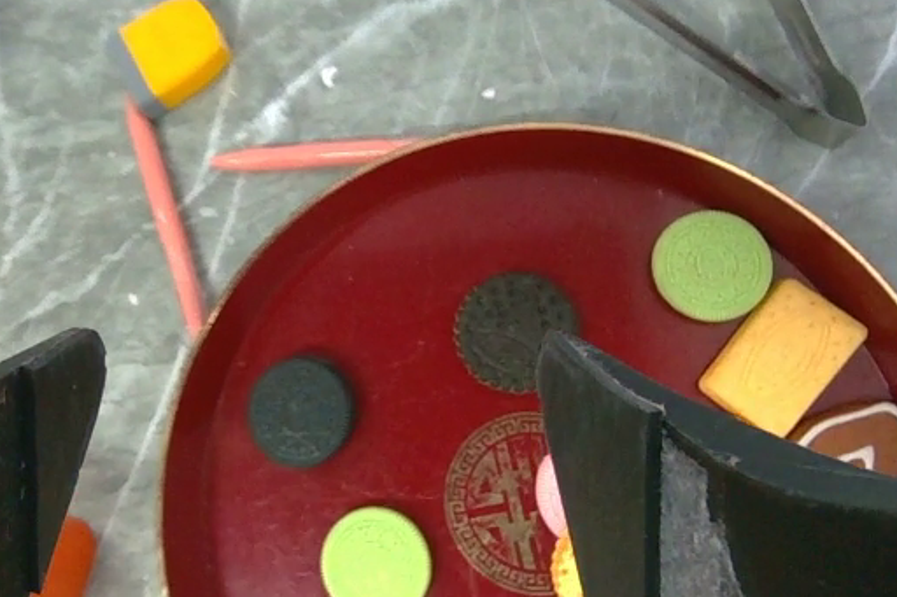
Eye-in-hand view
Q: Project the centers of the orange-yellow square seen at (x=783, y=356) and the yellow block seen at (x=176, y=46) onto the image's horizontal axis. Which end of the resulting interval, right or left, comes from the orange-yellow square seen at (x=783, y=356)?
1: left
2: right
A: 2
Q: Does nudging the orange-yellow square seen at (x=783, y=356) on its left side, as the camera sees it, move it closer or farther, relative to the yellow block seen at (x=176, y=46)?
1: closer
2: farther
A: 2
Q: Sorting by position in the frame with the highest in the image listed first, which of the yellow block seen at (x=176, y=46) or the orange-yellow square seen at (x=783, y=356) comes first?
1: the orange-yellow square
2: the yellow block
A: 2
